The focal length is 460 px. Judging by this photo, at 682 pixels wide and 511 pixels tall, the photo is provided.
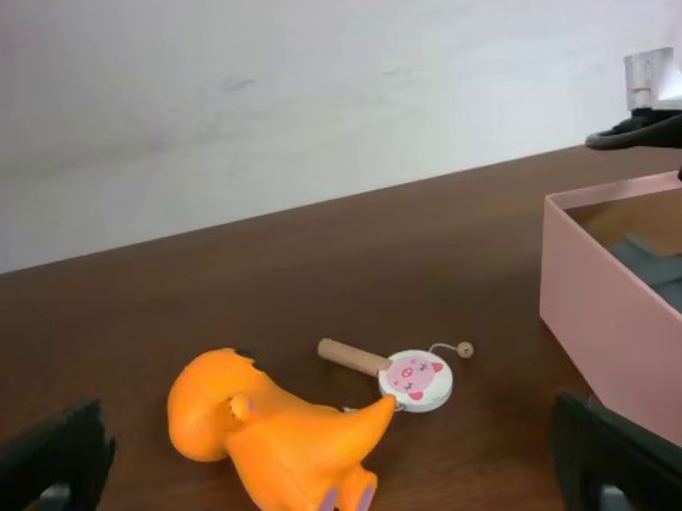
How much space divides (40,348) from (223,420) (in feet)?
0.980

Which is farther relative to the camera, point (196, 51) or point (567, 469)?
point (196, 51)

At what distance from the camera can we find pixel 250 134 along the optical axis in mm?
575

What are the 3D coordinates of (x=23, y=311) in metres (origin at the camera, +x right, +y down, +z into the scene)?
(-0.362, 0.064, 0.516)

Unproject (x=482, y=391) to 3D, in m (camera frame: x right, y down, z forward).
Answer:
(0.095, 0.091, 0.309)

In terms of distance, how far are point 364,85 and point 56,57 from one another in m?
0.355

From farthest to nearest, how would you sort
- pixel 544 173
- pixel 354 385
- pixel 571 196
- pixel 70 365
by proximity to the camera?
pixel 544 173 > pixel 70 365 > pixel 354 385 > pixel 571 196

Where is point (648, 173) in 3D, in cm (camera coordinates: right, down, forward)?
(35.4, -9.4, 53.2)

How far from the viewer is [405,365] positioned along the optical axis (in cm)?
32.7

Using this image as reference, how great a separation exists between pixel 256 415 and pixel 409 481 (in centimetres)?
9.8

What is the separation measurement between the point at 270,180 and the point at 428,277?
0.272 m

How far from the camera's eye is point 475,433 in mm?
283

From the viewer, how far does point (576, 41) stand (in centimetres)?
56.9

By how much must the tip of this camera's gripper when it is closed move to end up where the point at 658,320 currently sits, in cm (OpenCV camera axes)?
(15.0, -0.4, 12.0)

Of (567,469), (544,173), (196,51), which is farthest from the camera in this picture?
(544,173)

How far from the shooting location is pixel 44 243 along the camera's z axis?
1.992 feet

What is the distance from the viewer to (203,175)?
592mm

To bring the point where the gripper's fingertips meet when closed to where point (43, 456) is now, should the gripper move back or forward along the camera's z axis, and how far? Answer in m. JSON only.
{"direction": "back", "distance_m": 0.022}

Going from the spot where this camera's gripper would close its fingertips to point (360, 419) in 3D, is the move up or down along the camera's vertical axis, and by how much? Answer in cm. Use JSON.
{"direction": "down", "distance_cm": 4.9}

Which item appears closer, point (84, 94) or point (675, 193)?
point (675, 193)

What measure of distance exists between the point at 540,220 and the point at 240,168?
0.363m

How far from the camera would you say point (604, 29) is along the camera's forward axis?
1.856 ft

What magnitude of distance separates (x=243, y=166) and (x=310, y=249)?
15.8 cm

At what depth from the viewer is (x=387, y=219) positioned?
548mm

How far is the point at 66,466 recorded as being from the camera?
0.079 meters

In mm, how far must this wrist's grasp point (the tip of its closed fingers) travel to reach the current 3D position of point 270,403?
173

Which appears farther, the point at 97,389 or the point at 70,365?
the point at 70,365
